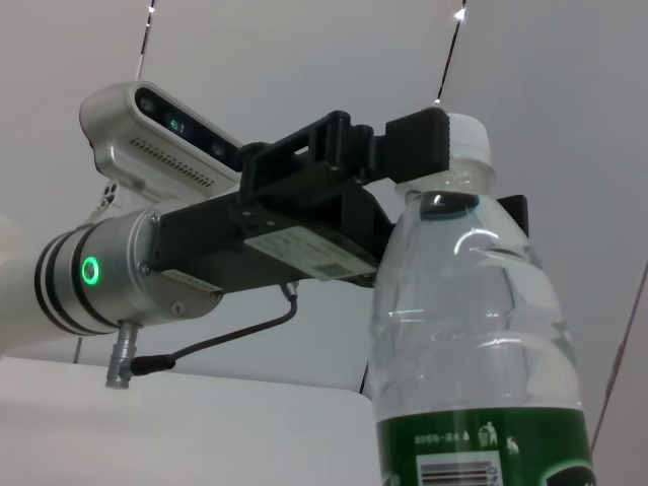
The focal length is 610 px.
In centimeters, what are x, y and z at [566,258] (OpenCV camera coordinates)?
(24.4, 1.5, 62.1)

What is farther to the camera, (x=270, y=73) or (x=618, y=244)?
(x=270, y=73)

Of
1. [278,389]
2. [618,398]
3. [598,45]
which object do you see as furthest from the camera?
[278,389]

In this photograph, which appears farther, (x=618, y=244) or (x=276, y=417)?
(x=276, y=417)

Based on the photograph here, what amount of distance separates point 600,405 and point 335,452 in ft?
0.940

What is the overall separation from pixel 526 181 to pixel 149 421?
486 mm

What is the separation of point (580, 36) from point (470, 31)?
20.8 cm

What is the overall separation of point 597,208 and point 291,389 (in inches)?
18.59

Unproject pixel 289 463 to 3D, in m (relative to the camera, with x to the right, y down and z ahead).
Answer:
(-0.035, 0.226, 0.635)

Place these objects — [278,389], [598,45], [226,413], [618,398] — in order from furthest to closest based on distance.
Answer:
[278,389] → [226,413] → [598,45] → [618,398]

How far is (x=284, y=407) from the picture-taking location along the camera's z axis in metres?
0.783

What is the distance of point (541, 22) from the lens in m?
0.720

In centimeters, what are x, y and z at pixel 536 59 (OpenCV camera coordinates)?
(24.7, -21.3, 71.6)

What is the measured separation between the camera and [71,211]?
740 mm

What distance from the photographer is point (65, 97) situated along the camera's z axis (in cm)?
71.3

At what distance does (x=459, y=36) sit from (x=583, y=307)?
1.476 ft

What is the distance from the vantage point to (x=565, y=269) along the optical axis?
2.035 ft

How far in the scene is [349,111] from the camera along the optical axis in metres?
0.834

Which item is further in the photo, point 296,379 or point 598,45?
point 296,379

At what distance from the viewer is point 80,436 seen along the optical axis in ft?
1.901

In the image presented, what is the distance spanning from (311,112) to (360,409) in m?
0.411

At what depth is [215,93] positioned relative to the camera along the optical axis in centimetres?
76.8

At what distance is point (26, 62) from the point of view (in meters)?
0.693
